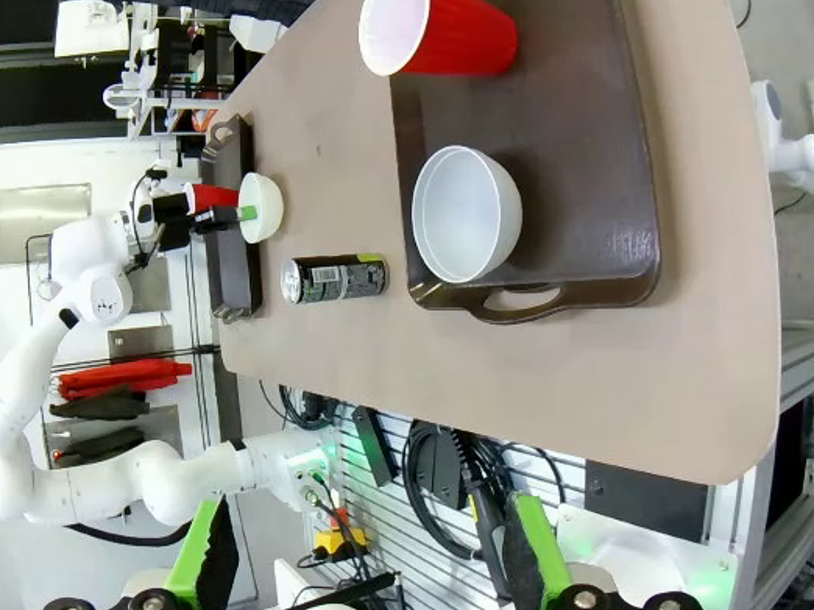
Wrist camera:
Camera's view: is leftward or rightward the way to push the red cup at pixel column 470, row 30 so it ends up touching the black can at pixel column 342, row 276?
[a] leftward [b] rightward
a
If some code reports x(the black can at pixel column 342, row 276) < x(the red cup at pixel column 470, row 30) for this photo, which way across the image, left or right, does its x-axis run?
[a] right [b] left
a
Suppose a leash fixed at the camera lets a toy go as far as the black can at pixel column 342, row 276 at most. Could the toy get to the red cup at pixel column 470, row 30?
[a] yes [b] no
a
